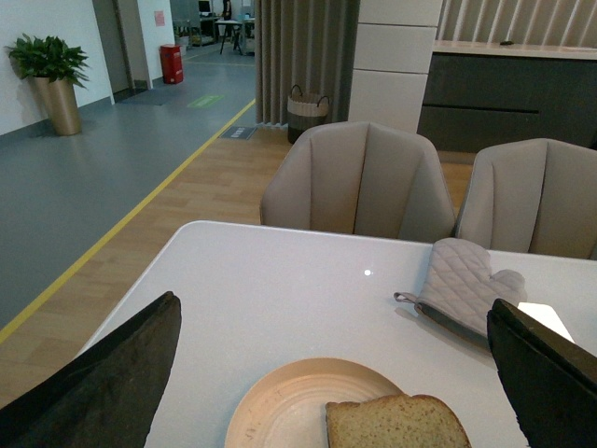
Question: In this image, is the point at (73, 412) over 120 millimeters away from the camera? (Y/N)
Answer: N

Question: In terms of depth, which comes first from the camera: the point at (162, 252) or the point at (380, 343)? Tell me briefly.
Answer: It looks like the point at (380, 343) is nearer.

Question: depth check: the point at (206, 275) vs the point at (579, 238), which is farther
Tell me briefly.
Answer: the point at (579, 238)

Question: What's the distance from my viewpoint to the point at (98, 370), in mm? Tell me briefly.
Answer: Maybe 69 millimeters.

